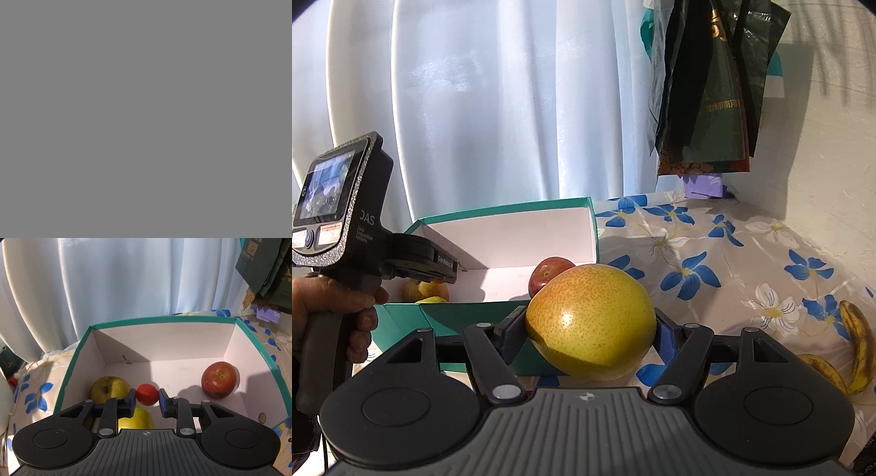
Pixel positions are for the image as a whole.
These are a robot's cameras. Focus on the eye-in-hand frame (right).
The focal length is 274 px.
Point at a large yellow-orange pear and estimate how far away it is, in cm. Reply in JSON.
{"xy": [591, 318], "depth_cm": 10.1}
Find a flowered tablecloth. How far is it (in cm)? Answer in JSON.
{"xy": [711, 249], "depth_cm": 39.2}
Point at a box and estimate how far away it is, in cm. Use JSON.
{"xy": [508, 216], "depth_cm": 38.2}
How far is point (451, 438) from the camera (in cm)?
3.8
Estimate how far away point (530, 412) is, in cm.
4.9
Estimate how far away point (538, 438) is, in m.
0.041
